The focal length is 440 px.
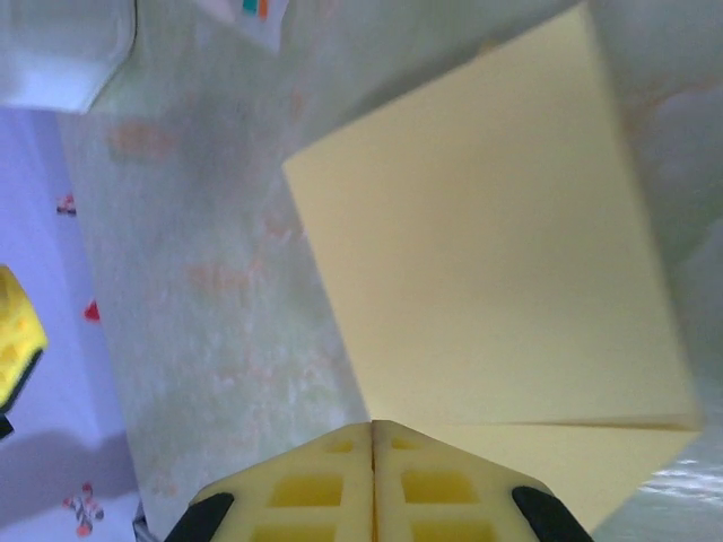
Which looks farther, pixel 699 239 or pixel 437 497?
pixel 699 239

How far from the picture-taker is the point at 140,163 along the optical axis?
0.372 meters

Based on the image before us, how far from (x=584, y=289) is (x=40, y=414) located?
738 millimetres

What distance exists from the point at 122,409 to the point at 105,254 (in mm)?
215

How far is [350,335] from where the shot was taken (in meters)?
0.152

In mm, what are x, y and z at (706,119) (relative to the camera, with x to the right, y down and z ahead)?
(73, -32, 92)

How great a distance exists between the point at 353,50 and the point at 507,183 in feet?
0.299

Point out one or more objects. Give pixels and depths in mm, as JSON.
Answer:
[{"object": "paper", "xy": [497, 260], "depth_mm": 121}]

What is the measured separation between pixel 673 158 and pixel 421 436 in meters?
0.083

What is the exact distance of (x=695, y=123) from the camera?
0.308 ft

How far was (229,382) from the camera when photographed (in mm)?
301

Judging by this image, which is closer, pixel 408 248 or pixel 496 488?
pixel 496 488

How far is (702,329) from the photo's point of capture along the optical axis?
0.099m

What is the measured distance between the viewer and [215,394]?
1.062ft

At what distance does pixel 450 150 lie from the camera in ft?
0.383

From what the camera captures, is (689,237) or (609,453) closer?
(689,237)

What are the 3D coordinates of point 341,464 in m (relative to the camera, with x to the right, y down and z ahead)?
(-0.004, 0.032, 0.072)

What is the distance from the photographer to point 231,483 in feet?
0.221
